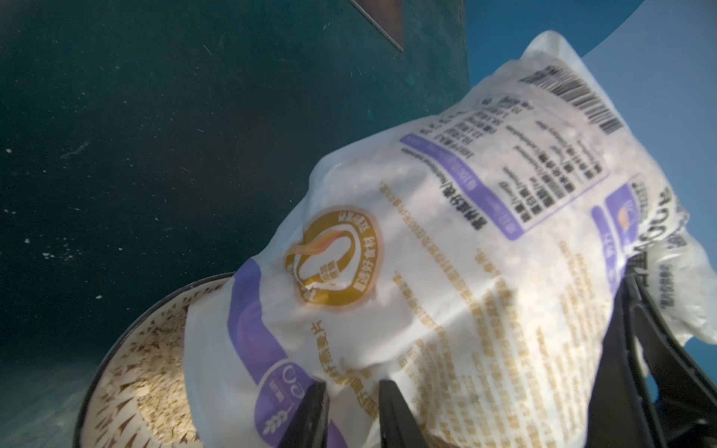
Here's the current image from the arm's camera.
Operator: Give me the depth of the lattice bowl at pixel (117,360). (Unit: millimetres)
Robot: 97
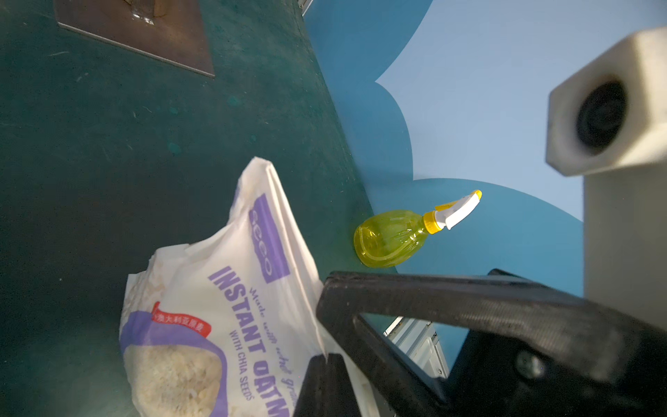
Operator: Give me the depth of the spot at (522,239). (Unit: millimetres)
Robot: 398
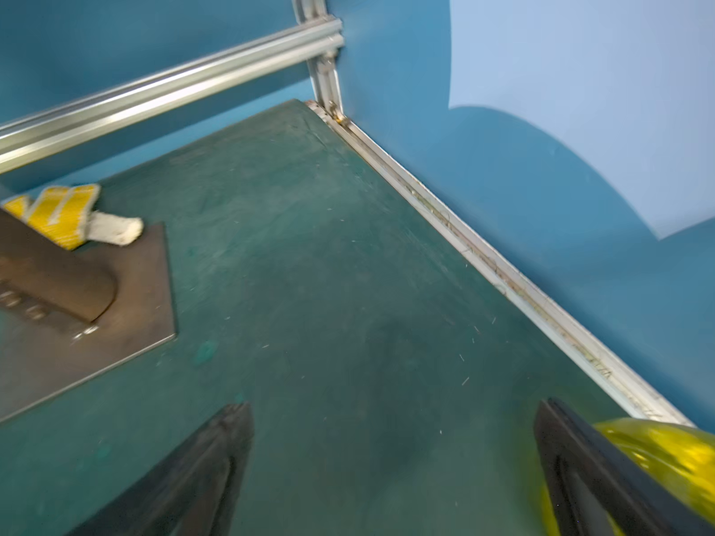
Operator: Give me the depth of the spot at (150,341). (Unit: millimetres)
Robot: 290
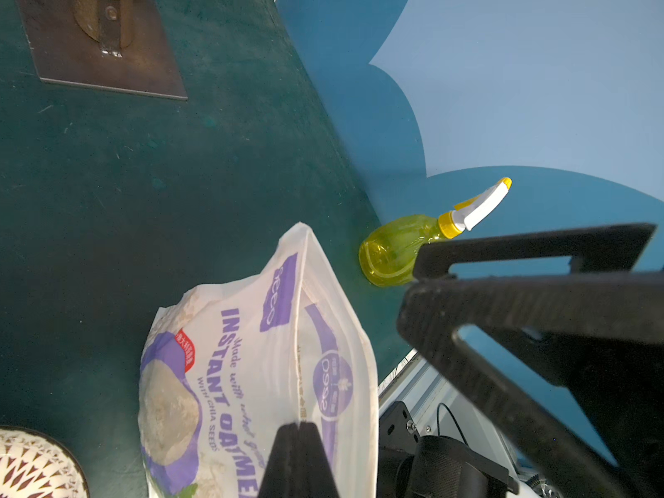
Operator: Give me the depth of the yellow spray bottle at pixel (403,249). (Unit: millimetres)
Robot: 410
